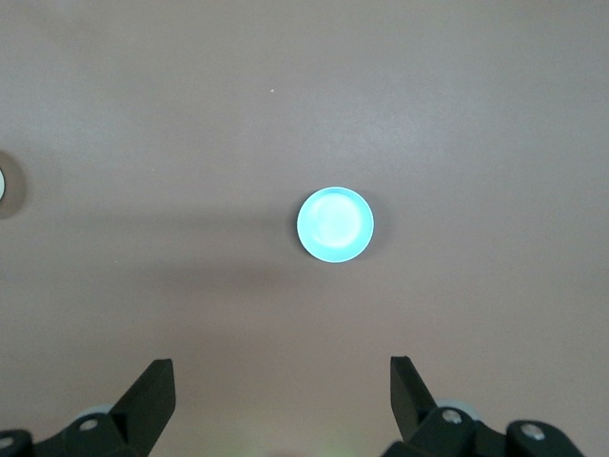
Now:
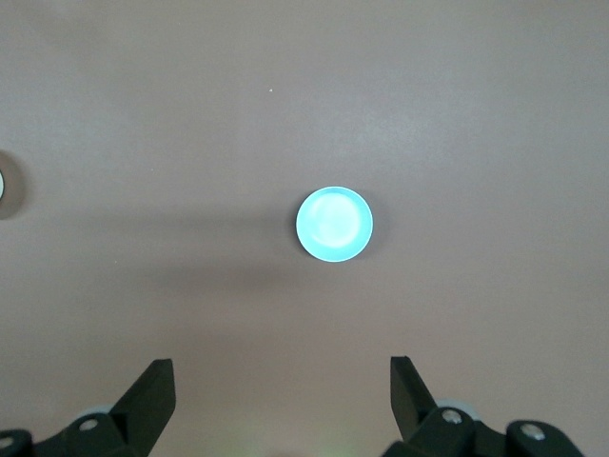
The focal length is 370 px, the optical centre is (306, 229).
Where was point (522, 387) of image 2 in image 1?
[522, 387]
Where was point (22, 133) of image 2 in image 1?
[23, 133]
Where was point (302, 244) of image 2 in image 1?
[302, 244]
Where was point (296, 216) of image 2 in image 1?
[297, 216]
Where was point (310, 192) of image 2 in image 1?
[311, 193]
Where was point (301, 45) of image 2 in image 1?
[302, 45]
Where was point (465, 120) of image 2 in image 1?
[466, 121]
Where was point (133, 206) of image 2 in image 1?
[134, 206]
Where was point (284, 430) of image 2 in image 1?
[285, 431]
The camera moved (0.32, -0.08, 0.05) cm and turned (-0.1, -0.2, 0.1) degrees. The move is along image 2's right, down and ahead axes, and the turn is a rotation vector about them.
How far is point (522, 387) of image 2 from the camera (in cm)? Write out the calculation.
Match in image 1: (522, 387)
Lens distortion: small
Without the rotation = (522, 387) rotated by (0.1, 0.2, -0.1) degrees = (524, 386)
Disparity in x = 524 - 522 = 2 px, too small to triangulate
Estimated depth ≈ 66.4 cm
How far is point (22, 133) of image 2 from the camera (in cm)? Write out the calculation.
Match in image 1: (23, 133)
Lens distortion: small
Without the rotation = (23, 133) rotated by (0.1, 0.2, -0.1) degrees = (25, 133)
Disparity in x = 25 - 22 = 3 px, too small to triangulate
Estimated depth ≈ 61.8 cm
